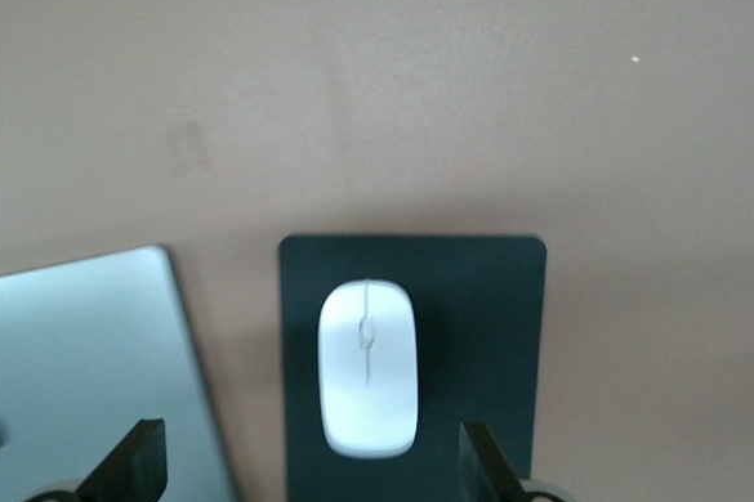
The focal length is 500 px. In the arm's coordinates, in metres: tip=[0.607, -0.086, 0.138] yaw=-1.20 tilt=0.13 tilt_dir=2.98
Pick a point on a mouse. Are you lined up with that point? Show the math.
Mouse: pixel (369, 381)
Going straight down, the gripper lands at: (342, 305)
Gap right in the image ≈ 0.016 m
Gap up in the image ≈ -0.045 m
Image right, in the arm's axes = (cos(yaw), sin(yaw)) = (cos(-1.20), sin(-1.20)) = (0.362, -0.932)
Image up, in the arm's axes = (-sin(yaw), cos(yaw)) = (0.932, 0.362)
Move = gap right × image right + gap up × image up = 0.016 × (0.362, -0.932) + (-0.045) × (0.932, 0.362) = (-0.036, -0.031) m
Goal = tip + move = (0.607, -0.086) + (-0.036, -0.031) = (0.571, -0.117) m
Distance to move = √((-0.036)² + (-0.031)²) = 0.048 m
Lined up (within 0.02 m)? 0.048 ≥ 0.02, so no
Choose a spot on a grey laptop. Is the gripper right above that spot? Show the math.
Grey laptop: pixel (50, 358)
Going straight down, the gripper lands at: (342, 305)
Gap right in the image ≈ -0.187 m
Gap up in the image ≈ -0.037 m
Image right, in the arm's axes = (cos(yaw), sin(yaw)) = (cos(-1.20), sin(-1.20)) = (0.362, -0.932)
Image up, in the arm's axes = (-sin(yaw), cos(yaw)) = (0.932, 0.362)
Move = gap right × image right + gap up × image up = -0.187 × (0.362, -0.932) + (-0.037) × (0.932, 0.362) = (-0.102, 0.161) m
Goal = tip + move = (0.607, -0.086) + (-0.102, 0.161) = (0.505, 0.075) m
Distance to move = √((-0.102)² + 0.161²) = 0.191 m
Lined up (within 0.02 m)? 0.191 ≥ 0.02, so no
